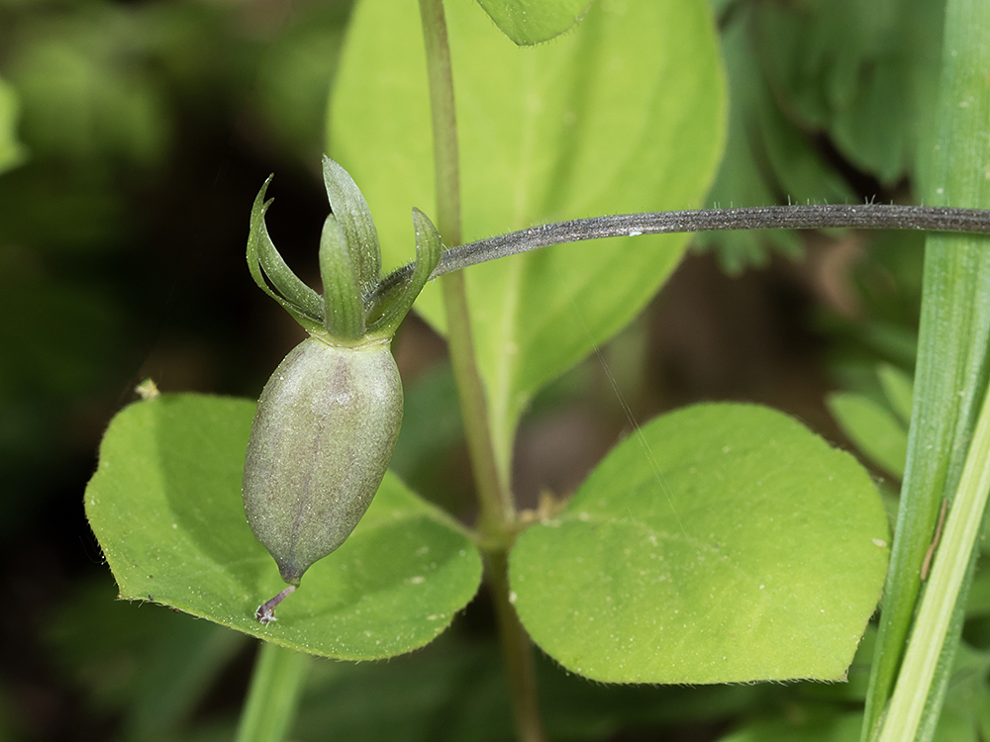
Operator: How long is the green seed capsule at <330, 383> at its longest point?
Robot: 3.0 centimetres.
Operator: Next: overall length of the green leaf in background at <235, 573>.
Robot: 3.0 centimetres.
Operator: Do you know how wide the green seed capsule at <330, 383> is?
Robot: 0.9 centimetres.
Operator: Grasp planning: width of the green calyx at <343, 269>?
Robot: 1.2 centimetres.
